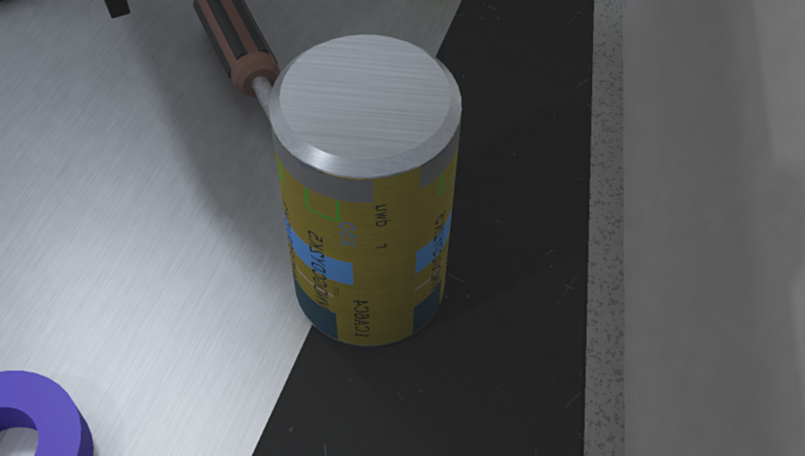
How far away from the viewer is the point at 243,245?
42.4 cm

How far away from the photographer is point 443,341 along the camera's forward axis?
0.397m

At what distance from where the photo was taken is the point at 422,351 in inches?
15.50

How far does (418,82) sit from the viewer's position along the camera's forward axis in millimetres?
317

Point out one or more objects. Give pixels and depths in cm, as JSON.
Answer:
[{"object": "screwdriver", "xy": [239, 47], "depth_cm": 46.3}]

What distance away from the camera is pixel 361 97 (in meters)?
0.312

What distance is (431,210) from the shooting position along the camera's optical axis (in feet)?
1.076

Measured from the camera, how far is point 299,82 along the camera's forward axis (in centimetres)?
31.6

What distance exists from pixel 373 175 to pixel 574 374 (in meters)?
0.146

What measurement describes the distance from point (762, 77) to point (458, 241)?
0.526 m

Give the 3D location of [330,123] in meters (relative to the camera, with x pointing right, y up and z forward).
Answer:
(-0.024, 0.035, 0.305)

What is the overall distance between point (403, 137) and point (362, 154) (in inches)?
0.61

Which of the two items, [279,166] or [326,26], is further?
[326,26]

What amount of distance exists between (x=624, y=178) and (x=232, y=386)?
1227 mm

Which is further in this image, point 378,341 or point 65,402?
point 378,341

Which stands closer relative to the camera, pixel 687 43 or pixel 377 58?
pixel 377 58

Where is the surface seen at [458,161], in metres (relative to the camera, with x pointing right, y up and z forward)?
(0.027, 0.033, 0.455)

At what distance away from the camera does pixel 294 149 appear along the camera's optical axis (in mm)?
302
